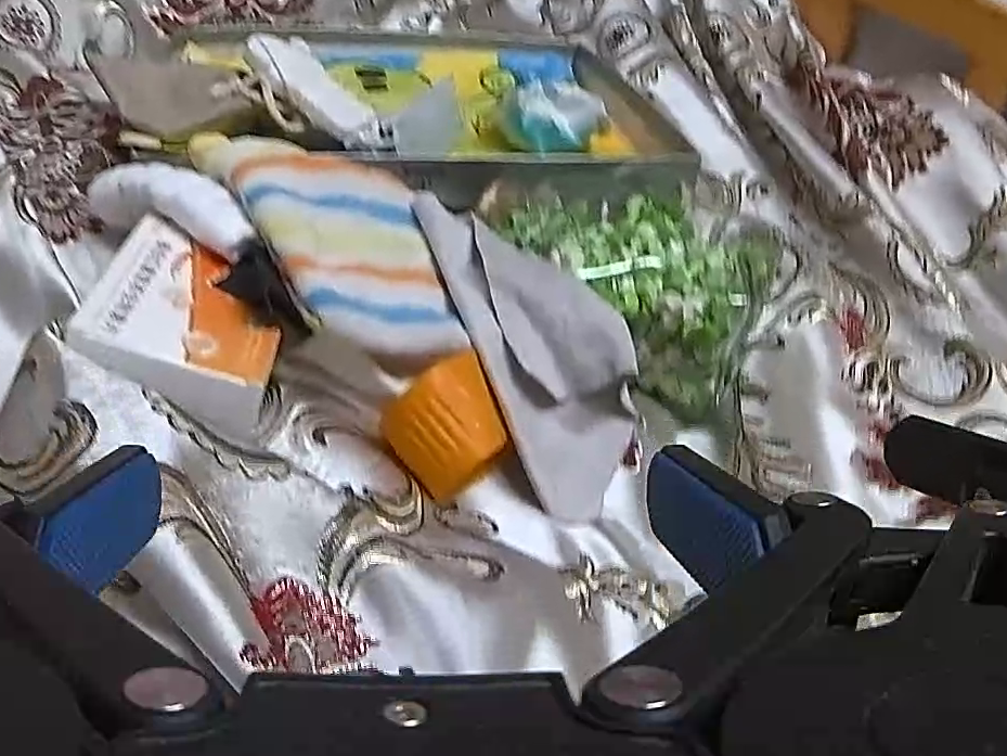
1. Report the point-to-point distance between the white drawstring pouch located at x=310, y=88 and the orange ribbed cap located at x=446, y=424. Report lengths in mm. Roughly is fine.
Straight-line distance, the white drawstring pouch located at x=310, y=88 to the orange ribbed cap located at x=446, y=424: 281 mm.
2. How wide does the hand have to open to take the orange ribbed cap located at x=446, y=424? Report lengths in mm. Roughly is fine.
A gripper closing on the orange ribbed cap located at x=446, y=424 needs an opening of about 44 mm.
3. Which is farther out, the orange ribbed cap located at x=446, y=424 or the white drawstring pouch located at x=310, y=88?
Of the two, the orange ribbed cap located at x=446, y=424 and the white drawstring pouch located at x=310, y=88, the farther is the white drawstring pouch.
